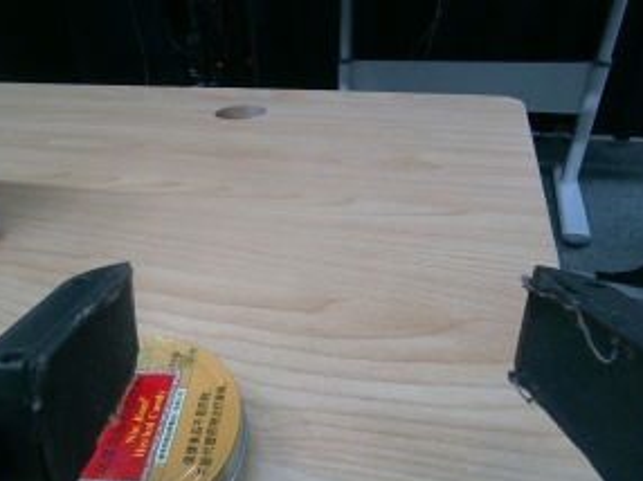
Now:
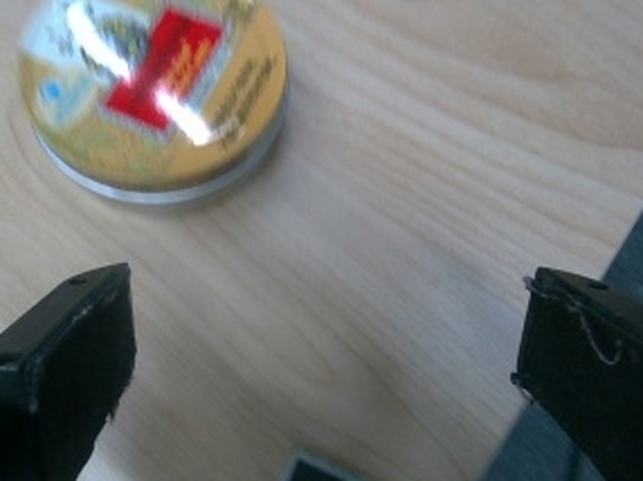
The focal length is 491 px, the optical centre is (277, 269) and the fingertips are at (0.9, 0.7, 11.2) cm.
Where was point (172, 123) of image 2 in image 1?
[145, 469]
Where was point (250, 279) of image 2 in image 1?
out of view
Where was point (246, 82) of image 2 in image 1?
[205, 412]
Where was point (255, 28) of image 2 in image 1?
[199, 365]
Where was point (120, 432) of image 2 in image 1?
out of view
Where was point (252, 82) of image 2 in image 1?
[211, 410]
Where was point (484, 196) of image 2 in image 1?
[454, 437]
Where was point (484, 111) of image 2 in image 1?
[413, 369]
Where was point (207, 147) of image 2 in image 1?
out of view
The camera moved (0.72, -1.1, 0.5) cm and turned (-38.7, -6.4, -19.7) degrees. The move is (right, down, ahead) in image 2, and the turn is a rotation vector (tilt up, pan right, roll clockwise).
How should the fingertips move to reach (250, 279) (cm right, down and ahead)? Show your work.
Same point in image 1: out of view, so can't triangulate
Depth ≈ 13.5 cm
Right of the camera = (x - centre x) × depth / focal length = (250 - 277) × 13.5 / 491 = -0.7 cm
Down from the camera = (y - centre y) × depth / focal length = (279 - 269) × 13.5 / 491 = 0.3 cm
From the fingertips = (right, down, depth) - fingertips = (-0.7, 0.3, 13.5) - (0.9, 0.7, 11.2) = (-1.6, -0.4, 2.3) cm
Between the fingers? no
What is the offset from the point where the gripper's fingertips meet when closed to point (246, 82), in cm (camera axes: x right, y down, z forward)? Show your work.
Same point in image 1: (205, 412)
Lens distortion: small
Corrected for the turn = (205, 412) rotated by (38.7, 6.4, 19.7) degrees = (274, 48)
Disparity in y = 48 - 82 = -34 px
Pixels from centre = 48 - 269 = -221 px
Depth = (focal length × move down - pixels from centre × move ahead) / disparity = (491 × (-1.1) - (-221) × 0.5) / (-34) = (-540.1 - (-110.5)) / (-34) = -429.6 / (-34) = 12.6 cm
Right of the camera = (x - centre x) × depth / focal length = (246 - 277) × 12.6 / 491 = -0.8 cm
Down from the camera = (y - centre y) × depth / focal length = (82 - 269) × 12.6 / 491 = -4.8 cm
From the fingertips = (right, down, depth) - fingertips = (-0.8, -4.8, 12.6) - (0.9, 0.7, 11.2) = (-1.7, -5.5, 1.4) cm
Between the fingers? no
